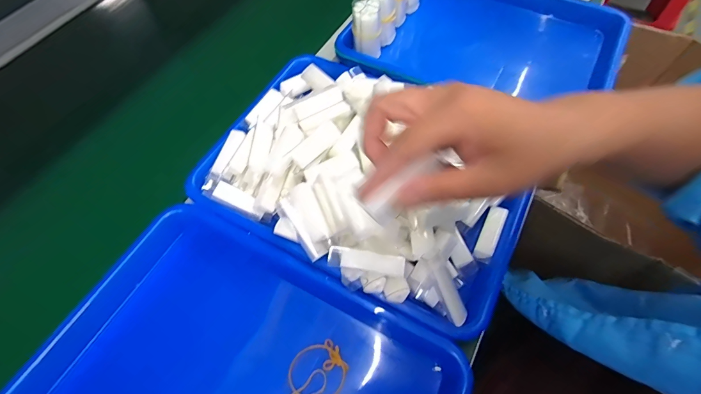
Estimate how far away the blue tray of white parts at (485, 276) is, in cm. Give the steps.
Endpoints: (206, 154), (492, 316)
True size ≈ 33.6 cm
Size in pixels = √((492 − 206)² + (316 − 154)²) = 329 px
Focal length ≈ 360 px
Distance = focal length × true size ÷ size in pixels = 360 × 33.6 ÷ 329 = 36.8 cm
